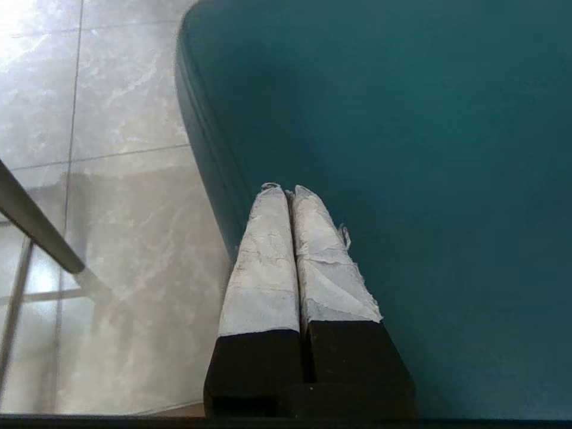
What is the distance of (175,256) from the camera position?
79.2 centimetres

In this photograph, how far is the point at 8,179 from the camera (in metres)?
0.498

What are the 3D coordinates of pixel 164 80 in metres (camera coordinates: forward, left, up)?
(1.115, 0.356, 0.394)

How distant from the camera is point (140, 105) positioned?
104.5cm

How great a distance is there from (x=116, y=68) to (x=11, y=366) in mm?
866

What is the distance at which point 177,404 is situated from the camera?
2.089ft

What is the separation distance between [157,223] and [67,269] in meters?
0.205

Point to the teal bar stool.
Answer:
(437,179)

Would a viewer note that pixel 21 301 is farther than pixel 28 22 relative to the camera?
No

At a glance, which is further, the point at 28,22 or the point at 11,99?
the point at 28,22

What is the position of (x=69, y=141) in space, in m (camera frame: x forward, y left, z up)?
(0.950, 0.554, 0.187)

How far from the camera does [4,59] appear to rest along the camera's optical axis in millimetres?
1118

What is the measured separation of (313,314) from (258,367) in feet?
0.056

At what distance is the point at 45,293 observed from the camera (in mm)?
717

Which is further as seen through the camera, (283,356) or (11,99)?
(11,99)

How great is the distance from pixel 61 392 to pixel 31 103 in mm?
798

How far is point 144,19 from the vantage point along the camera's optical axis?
4.245ft

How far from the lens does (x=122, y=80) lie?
3.613 ft
